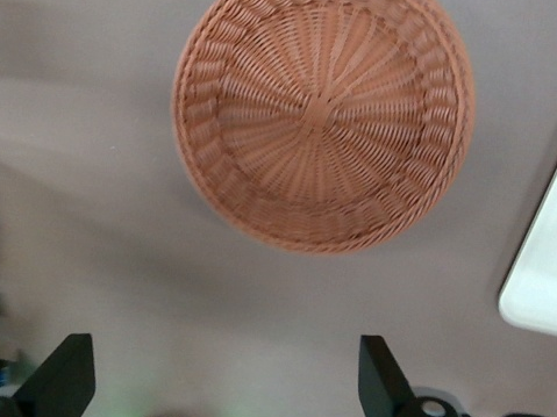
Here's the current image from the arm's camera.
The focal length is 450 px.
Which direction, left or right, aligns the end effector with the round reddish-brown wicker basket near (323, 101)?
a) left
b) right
b

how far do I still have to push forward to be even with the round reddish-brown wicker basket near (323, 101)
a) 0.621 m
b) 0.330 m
b

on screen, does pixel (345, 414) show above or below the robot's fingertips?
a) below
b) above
a

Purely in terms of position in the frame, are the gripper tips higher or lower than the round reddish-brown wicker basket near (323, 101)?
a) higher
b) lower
b

